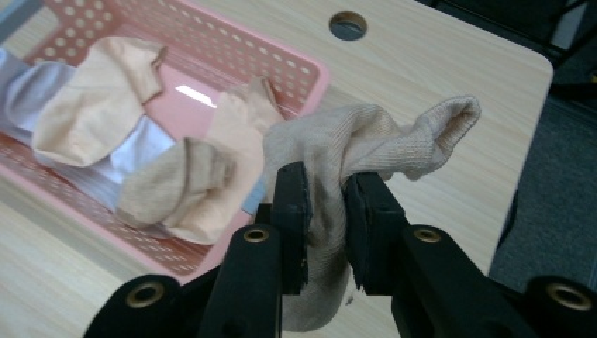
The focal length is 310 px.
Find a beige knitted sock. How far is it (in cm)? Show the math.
Location: (247, 114)
Edges: (200, 243), (263, 77)
Apparent span = √((263 - 200)² + (243 - 77)²) = 178 px
Real span ≈ 17.5 cm
Distance from the camera = focal length · real span / apparent span = 310 · 17.5 / 178 = 30.5 cm
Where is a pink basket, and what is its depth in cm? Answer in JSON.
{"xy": [218, 54], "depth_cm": 32.8}
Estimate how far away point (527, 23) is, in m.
1.12
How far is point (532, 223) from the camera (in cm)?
91.4
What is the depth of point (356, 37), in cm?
38.6
